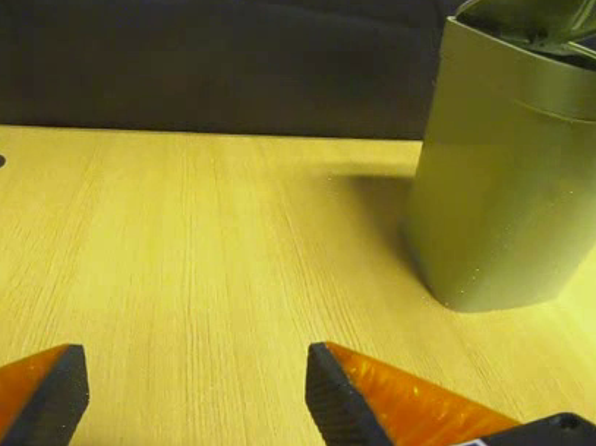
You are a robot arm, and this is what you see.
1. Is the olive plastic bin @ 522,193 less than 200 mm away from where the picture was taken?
Nope.
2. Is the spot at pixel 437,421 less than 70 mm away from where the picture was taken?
Nope.
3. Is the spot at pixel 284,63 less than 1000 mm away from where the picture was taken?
Yep.
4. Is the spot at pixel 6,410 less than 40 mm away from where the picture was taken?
Nope.
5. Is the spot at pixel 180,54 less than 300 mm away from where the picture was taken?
Nope.
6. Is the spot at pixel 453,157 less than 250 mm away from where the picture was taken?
Nope.
